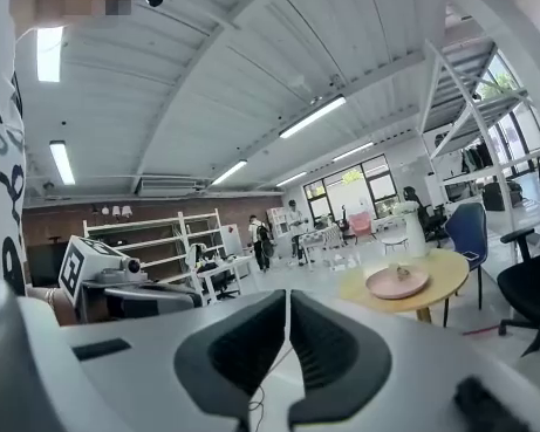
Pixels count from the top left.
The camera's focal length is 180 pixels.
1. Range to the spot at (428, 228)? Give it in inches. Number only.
90.4
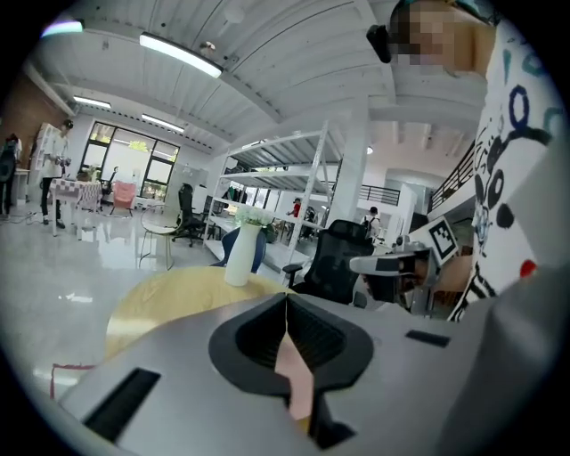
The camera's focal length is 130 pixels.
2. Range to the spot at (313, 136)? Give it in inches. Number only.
45.0
